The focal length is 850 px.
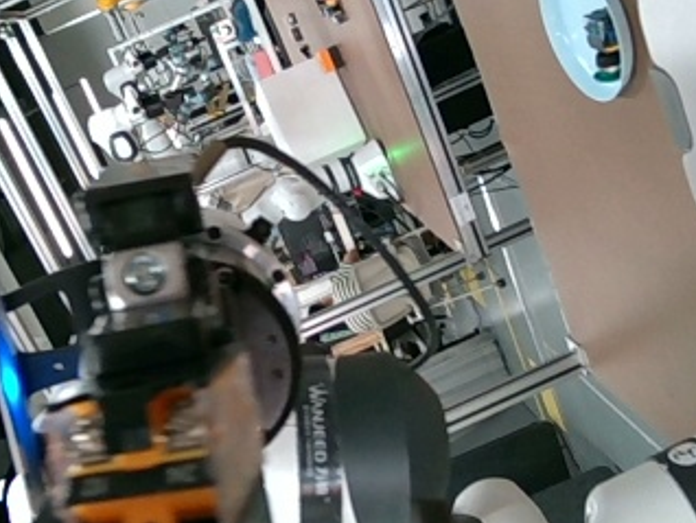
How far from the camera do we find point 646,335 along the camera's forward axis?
1308 mm

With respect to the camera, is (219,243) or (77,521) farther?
(219,243)

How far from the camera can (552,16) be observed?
106.1 cm

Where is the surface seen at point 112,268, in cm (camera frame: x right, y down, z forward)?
(-5.7, 0.2, 20.3)

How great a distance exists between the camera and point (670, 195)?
1029mm

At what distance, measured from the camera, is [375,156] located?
298.2cm

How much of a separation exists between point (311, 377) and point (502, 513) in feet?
1.887

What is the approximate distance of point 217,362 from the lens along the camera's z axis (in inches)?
7.42

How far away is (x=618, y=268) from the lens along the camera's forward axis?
1.301 m

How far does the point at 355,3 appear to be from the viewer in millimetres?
2292

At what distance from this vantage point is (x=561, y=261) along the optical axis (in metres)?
1.555

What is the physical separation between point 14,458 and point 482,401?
1.424 meters

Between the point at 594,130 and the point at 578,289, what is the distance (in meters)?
0.445

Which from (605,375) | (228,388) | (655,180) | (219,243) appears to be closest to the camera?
(228,388)

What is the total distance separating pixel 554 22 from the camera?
106.0 cm

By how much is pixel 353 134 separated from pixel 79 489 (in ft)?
9.560

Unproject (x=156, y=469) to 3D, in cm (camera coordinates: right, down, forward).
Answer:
(-3.5, 3.8, 15.4)

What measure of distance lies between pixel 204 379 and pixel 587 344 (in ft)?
5.023

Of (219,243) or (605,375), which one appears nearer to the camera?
(219,243)

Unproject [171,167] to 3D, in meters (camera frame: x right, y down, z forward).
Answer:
(-0.051, -0.027, 0.240)

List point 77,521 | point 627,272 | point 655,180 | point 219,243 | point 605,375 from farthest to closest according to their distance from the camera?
1. point 605,375
2. point 627,272
3. point 655,180
4. point 219,243
5. point 77,521

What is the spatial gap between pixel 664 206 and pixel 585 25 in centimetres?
24.5
